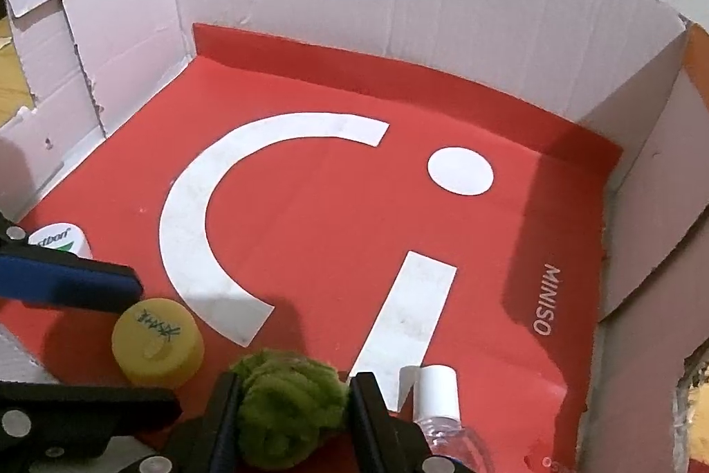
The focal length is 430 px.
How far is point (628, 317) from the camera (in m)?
0.124
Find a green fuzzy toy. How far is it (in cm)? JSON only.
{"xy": [294, 399], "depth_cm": 10.4}
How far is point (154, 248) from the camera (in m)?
0.171
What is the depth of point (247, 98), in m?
0.225
